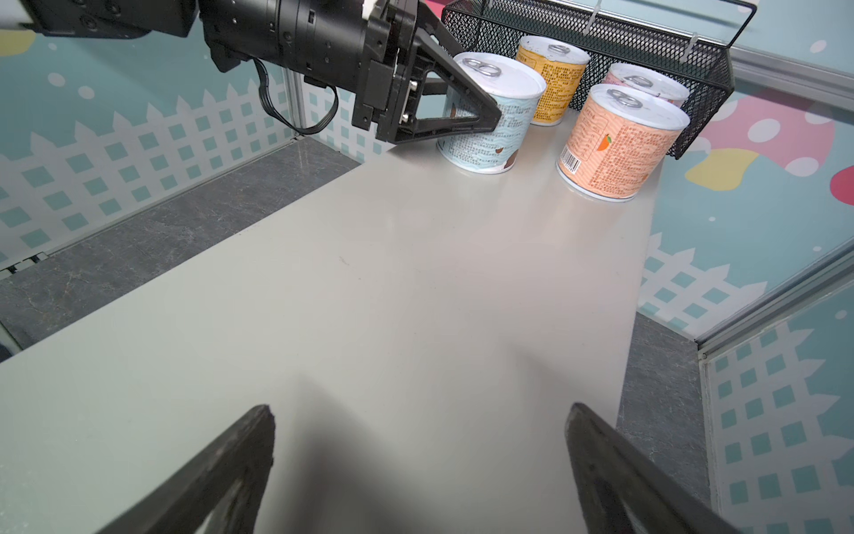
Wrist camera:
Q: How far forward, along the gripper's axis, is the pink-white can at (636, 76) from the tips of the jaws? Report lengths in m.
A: 0.273 meters
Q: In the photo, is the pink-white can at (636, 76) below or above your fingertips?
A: above
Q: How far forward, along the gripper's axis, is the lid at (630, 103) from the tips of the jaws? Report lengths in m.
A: 0.205 meters
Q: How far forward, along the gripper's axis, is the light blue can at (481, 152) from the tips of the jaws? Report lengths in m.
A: 0.193 meters
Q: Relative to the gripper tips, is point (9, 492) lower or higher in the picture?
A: lower
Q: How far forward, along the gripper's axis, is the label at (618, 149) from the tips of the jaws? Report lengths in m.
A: 0.177 meters
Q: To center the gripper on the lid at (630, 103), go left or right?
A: right
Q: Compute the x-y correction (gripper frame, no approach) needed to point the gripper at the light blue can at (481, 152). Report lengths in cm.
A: 5.4 centimeters right, then 4.7 centimeters up
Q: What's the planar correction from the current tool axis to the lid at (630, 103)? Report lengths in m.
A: 0.174 meters right, then 0.082 meters up
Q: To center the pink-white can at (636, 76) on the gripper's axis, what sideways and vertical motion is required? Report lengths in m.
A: 0.218 meters right, then 0.102 meters up
